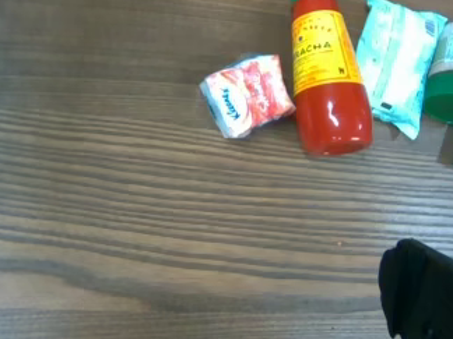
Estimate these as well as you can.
Split the photo with one vertical cut so the bottle at pixel column 330, row 92 and the package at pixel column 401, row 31 land in different parts: is the package in the left or right part?
Answer:
right
If someone named the wrong side of the package for the bottle at pixel column 330, row 92 from the camera's view, which side would the error say: right or left?
Answer:
right
